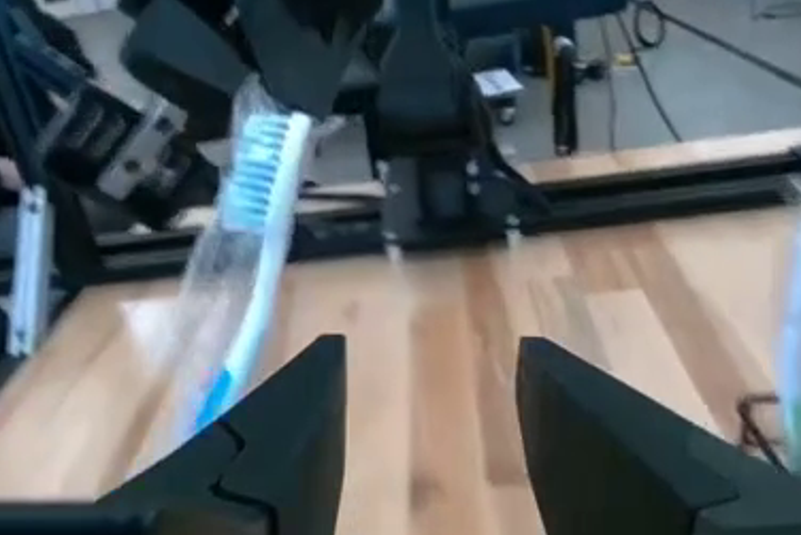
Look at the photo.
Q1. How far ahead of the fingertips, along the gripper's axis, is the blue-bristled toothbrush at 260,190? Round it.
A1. 6 centimetres

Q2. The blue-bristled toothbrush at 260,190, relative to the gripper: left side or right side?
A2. left

